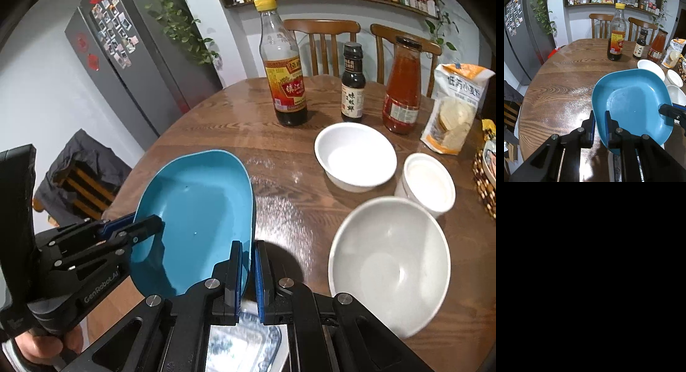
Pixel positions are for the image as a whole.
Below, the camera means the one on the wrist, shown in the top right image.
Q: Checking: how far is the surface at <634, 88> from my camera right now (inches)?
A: around 5 inches
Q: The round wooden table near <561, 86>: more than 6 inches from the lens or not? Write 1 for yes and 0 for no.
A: 1
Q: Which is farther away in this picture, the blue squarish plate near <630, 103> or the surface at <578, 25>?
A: the surface at <578, 25>
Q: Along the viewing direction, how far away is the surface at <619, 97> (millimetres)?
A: around 133 millimetres
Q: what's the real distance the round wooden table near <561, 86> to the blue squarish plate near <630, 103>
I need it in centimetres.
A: around 22 centimetres
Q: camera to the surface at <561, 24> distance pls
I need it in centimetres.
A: around 83 centimetres
